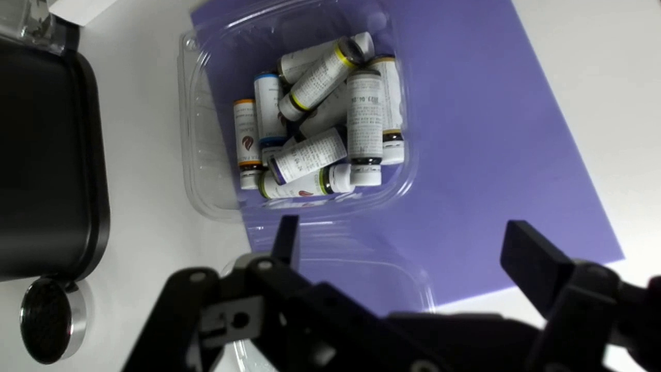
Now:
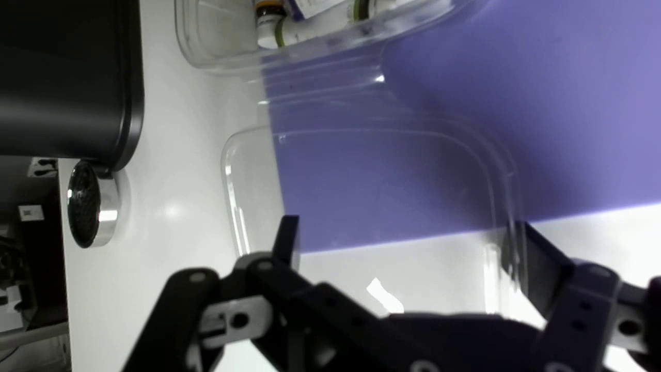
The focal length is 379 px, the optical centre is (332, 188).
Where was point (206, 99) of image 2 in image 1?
[184, 220]
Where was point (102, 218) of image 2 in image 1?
[73, 331]
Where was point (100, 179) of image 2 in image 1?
[67, 293]
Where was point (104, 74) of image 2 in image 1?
[71, 196]
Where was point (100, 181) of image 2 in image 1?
[68, 295]
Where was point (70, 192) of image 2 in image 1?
[23, 310]
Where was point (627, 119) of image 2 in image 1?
[486, 253]
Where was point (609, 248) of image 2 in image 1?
hidden
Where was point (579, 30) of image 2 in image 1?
[456, 203]
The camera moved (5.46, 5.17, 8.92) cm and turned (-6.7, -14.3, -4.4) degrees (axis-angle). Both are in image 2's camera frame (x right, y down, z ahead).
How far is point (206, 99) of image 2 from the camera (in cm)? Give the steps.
In image 1: (184, 220)
Lens distortion: small
Without the rotation = (184, 220) rotated by (6.7, 14.3, 4.4) degrees = (285, 168)
Disparity in x = 285 − 206 = 79 px
Pixels from centre = 285 − 332 = -47 px
Depth = (focal length × move right − pixels from centre × move ahead) / disparity = (379 × 5.46 − (-47) × 8.92) / 79 = (2069.34 − (-419.24)) / 79 = 2488.58 / 79 = 31.5 cm
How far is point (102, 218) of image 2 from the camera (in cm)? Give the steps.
In image 1: (73, 331)
Lens distortion: small
Without the rotation = (73, 331) rotated by (6.7, 14.3, 4.4) degrees = (192, 255)
Disparity in x = 192 − 102 = 90 px
Pixels from centre = 192 − 332 = -140 px
Depth = (focal length × move right − pixels from centre × move ahead) / disparity = (379 × 5.46 − (-140) × 8.92) / 90 = (2069.34 − (-1248.8)) / 90 = 3318.14 / 90 = 36.9 cm
